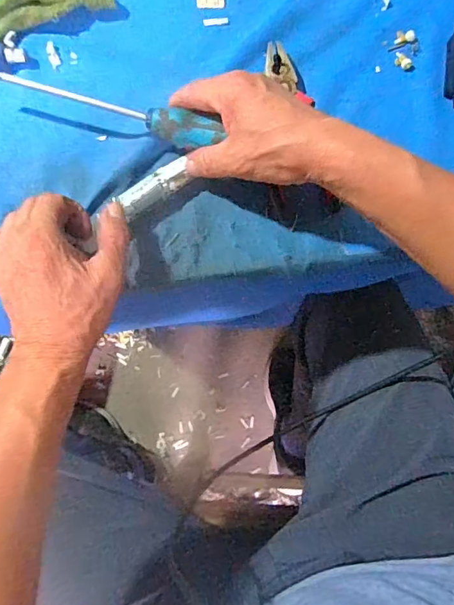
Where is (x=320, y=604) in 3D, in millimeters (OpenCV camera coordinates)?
(71, 224, 372)

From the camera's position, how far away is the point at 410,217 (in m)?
0.28

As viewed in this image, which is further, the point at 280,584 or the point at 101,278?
the point at 280,584

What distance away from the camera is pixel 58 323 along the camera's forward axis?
0.33 metres

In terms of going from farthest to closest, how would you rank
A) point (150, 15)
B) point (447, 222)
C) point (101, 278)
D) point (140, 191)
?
point (150, 15) → point (140, 191) → point (101, 278) → point (447, 222)

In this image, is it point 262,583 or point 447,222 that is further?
point 262,583

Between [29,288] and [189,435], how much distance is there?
70.5cm

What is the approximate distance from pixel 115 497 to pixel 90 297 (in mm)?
247

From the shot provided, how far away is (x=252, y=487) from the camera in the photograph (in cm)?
94.8

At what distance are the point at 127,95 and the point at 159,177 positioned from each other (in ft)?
0.33

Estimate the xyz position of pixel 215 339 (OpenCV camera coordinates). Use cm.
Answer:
(-2.2, 7.3, 98.8)

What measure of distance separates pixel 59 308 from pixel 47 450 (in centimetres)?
9.0

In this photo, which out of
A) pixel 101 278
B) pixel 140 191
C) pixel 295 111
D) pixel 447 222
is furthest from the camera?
pixel 140 191

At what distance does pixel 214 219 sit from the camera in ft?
1.26

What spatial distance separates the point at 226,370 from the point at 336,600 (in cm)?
62.5

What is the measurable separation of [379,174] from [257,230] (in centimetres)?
12.2

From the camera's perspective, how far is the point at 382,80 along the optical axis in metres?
0.40

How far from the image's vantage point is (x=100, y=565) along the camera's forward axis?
441 millimetres

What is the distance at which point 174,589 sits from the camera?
17.51 inches

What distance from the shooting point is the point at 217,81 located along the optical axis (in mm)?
320

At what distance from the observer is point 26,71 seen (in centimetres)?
41.0

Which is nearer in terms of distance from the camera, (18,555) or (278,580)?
(18,555)

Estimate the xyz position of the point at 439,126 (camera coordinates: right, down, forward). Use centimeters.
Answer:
(18.4, -15.3, 38.8)
